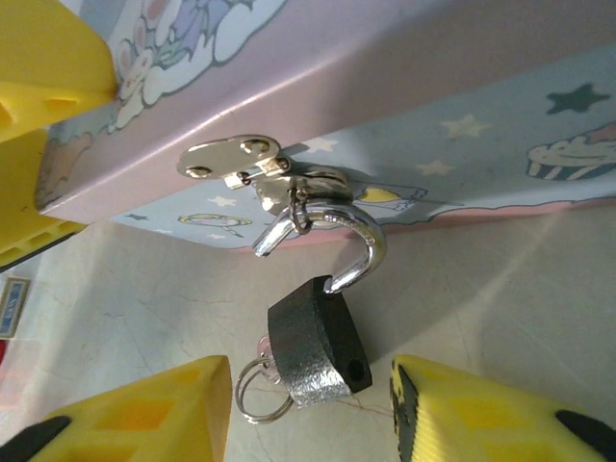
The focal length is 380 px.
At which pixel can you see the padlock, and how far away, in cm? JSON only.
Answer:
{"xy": [313, 341], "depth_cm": 9.7}

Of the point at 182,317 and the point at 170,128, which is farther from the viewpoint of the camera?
the point at 182,317

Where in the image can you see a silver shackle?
[361,242]

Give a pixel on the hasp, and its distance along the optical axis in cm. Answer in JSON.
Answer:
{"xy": [232, 159], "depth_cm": 6.8}

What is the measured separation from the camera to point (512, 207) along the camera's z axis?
0.087 meters

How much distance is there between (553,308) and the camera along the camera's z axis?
0.083 m

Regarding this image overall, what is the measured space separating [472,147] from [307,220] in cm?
3.4

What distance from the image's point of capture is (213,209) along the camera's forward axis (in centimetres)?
10.4

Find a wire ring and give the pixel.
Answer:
(255, 395)

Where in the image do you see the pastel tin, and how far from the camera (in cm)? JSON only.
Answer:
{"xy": [462, 126], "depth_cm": 5.7}

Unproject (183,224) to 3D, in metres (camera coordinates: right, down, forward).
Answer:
(-0.038, -0.002, 0.121)

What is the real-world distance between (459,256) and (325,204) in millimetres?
43

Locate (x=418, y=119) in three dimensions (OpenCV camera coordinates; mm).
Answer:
(17, -17, 56)

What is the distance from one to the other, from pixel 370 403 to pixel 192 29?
0.101 metres

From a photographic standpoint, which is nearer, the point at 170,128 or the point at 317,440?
the point at 170,128

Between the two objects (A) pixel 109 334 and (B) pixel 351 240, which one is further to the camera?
(A) pixel 109 334

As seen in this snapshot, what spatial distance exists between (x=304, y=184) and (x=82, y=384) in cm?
23.8

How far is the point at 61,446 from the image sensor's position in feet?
0.187

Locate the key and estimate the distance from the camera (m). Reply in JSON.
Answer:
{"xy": [261, 349], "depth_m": 0.138}

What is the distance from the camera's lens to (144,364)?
0.192m

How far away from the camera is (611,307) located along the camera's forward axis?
0.077 m

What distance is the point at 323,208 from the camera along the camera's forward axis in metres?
0.079

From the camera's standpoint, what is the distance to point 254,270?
152 mm
